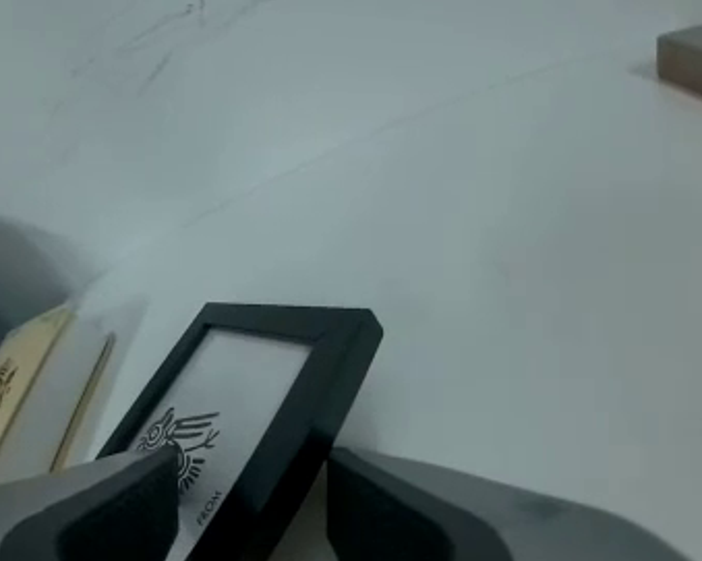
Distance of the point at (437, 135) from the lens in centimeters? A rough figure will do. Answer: 26 cm
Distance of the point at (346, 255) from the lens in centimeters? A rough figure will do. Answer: 21 cm
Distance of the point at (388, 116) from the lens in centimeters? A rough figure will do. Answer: 27 cm
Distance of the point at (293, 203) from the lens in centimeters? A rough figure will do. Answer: 26 cm
